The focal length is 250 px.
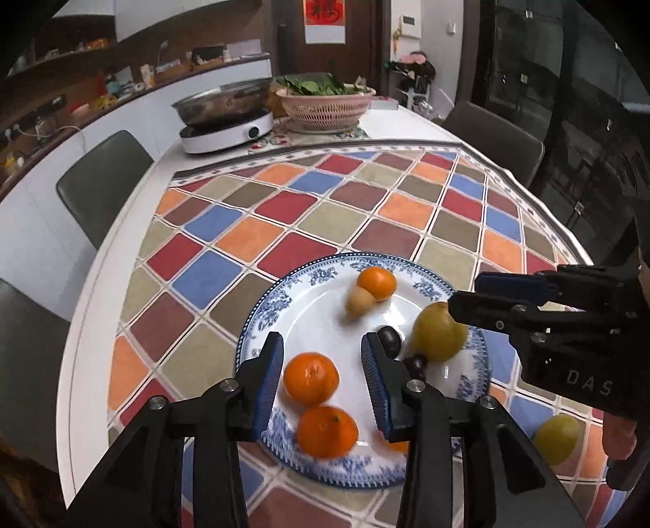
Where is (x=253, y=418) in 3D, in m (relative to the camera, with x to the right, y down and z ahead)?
(-0.022, 0.045, 0.068)

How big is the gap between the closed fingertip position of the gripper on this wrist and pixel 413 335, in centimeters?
9.2

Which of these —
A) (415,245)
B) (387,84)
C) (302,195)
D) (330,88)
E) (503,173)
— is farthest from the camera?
(387,84)

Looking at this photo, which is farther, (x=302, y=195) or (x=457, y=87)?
(x=457, y=87)

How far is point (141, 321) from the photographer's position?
22.4 centimetres

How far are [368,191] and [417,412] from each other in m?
0.341

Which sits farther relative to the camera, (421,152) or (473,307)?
(421,152)

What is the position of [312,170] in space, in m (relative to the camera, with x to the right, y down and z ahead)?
(-0.018, -0.182, 0.405)

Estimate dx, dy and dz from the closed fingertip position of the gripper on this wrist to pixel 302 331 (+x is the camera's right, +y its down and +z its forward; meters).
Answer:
(-0.017, 0.013, 0.083)

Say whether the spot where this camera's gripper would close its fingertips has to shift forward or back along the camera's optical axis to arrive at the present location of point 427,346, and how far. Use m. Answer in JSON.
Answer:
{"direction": "forward", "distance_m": 0.042}

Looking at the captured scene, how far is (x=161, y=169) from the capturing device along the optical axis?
0.486 meters

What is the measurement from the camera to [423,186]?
37.2cm

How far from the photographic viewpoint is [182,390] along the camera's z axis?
180 millimetres

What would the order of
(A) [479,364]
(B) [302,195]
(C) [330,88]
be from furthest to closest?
(C) [330,88], (B) [302,195], (A) [479,364]

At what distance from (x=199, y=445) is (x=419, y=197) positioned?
1.272 feet

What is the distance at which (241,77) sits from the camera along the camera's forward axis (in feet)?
3.809

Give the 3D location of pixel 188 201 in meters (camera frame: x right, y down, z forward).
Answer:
(-0.228, -0.127, 0.368)

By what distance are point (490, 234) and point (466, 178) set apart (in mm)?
172

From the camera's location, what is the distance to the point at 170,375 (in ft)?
0.617

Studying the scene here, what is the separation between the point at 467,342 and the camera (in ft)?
0.623

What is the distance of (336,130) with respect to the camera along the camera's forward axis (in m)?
0.526

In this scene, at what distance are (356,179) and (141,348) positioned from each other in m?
0.381

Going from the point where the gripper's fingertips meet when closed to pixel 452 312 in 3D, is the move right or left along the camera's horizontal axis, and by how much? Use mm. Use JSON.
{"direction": "right", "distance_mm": 76}

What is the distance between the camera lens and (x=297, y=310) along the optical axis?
0.225m

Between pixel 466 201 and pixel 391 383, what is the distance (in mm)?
375

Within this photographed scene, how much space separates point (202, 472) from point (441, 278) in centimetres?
24.6

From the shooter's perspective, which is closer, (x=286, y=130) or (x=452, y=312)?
(x=452, y=312)
